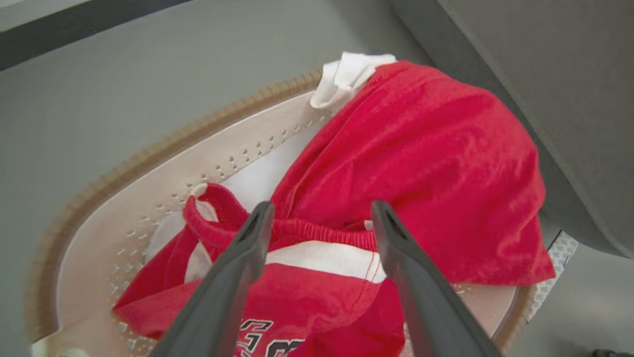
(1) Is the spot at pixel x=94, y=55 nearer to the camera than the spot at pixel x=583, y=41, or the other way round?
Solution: The spot at pixel x=583, y=41 is closer.
